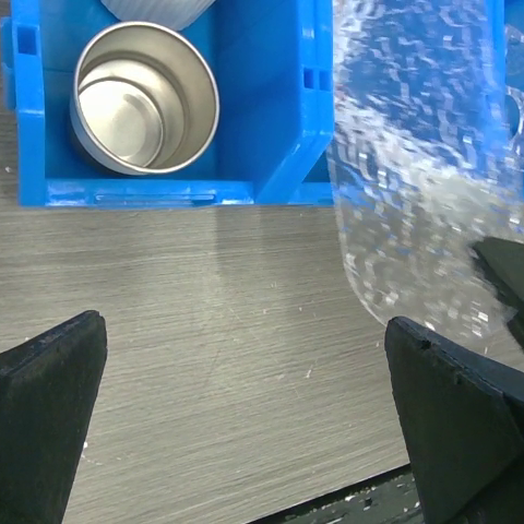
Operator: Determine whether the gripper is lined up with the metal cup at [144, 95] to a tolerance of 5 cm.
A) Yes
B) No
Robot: B
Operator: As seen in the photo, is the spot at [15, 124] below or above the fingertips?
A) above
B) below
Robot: A
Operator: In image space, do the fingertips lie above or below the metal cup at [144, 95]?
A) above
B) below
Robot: B
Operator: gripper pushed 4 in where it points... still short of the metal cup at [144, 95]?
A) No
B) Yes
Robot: B
